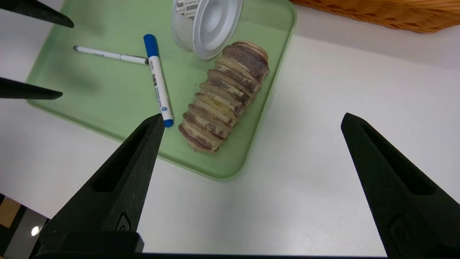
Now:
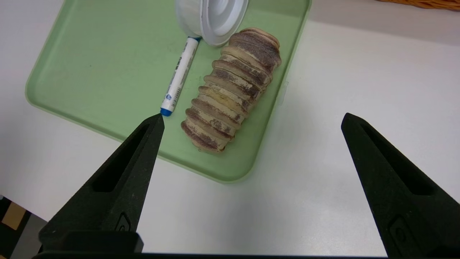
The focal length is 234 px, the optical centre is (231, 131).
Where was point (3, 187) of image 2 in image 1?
[3, 186]
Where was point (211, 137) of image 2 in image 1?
[207, 139]
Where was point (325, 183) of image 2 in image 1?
[307, 180]
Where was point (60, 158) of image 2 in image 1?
[61, 158]
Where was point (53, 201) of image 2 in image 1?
[54, 199]
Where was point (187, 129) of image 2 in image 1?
[184, 132]
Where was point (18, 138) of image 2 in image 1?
[17, 138]
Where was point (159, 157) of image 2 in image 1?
[158, 157]
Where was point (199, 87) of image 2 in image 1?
[196, 94]
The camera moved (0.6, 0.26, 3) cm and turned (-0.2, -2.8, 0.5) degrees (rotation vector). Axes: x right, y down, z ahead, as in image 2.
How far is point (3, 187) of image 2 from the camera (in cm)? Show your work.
In image 1: (3, 186)
Lens distortion: small
Corrected for the turn = (3, 186) rotated by (0.2, 2.8, -0.5) degrees = (25, 185)
Shift in x = 25 - 3 = 22 px
Pixels from centre = 25 - 231 = -206 px
Depth = (focal length × move right - pixels from centre × move ahead) / shift = (234 × 0.6 - (-206) × 3) / 22 = (140.4 - (-618)) / 22 = 758.4 / 22 = 34.5 cm
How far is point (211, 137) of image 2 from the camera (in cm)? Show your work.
In image 1: (207, 139)
Lens distortion: small
Corrected for the turn = (207, 139) rotated by (0.2, 2.8, -0.5) degrees = (219, 138)
Shift in x = 219 - 211 = 8 px, too small to triangulate
Depth ≈ 25.4 cm
